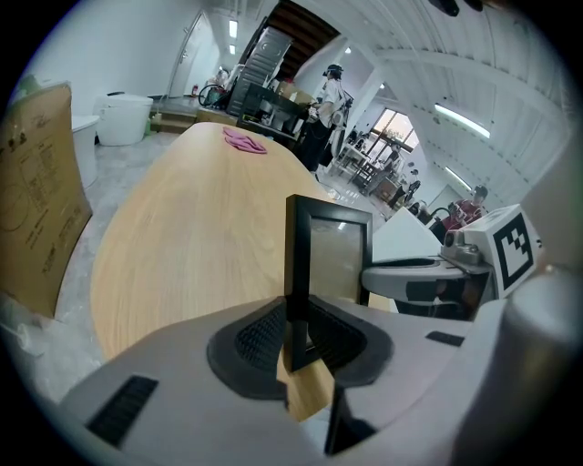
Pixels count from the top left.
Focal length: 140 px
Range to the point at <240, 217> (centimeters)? 20.4 cm.
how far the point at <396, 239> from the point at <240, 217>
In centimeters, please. 94.5 cm.
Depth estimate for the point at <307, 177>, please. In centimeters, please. 49.2 cm.
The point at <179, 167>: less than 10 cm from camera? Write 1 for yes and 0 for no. 0
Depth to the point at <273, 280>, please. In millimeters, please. 159 mm.
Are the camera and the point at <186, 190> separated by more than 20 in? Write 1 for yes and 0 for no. 0
